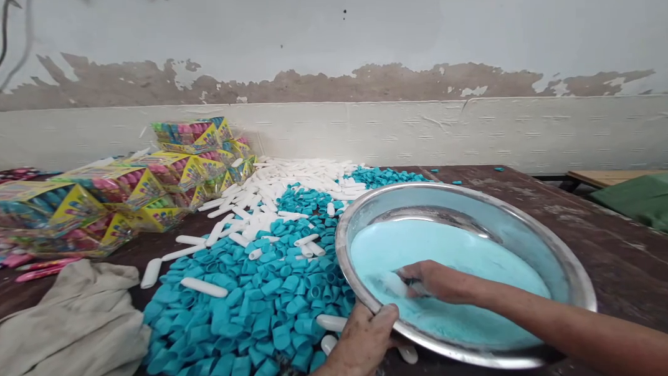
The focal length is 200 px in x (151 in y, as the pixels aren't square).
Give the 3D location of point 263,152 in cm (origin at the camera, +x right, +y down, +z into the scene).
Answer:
(-33.5, -22.4, 91.9)

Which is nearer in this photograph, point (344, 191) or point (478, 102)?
point (344, 191)

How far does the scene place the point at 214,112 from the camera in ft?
2.65

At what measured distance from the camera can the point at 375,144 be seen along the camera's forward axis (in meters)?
0.90

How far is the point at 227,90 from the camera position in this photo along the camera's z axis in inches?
29.19

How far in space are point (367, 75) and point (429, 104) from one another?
0.30m

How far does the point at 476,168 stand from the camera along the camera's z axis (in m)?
0.99

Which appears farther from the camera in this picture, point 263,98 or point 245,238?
point 263,98

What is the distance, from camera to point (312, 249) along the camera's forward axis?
0.44 meters

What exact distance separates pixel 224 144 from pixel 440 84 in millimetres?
889

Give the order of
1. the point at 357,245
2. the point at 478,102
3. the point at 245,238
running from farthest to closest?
the point at 478,102
the point at 245,238
the point at 357,245

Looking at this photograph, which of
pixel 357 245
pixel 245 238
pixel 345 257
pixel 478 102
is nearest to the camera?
pixel 345 257

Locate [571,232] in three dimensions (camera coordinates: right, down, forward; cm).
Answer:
(65.4, 16.1, 54.5)

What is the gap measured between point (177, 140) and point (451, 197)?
0.78 m

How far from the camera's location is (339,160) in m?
0.94

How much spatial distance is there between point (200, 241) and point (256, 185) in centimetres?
32.4

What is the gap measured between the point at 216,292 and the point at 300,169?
24.10 inches

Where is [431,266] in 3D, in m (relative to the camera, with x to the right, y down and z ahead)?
(0.145, 0.155, 0.297)

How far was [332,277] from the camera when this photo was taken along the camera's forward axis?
1.202 ft

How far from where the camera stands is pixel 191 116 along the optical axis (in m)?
0.83

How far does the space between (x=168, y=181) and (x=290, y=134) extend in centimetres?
52.1

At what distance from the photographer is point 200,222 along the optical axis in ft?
1.93

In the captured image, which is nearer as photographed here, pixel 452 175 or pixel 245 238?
pixel 245 238
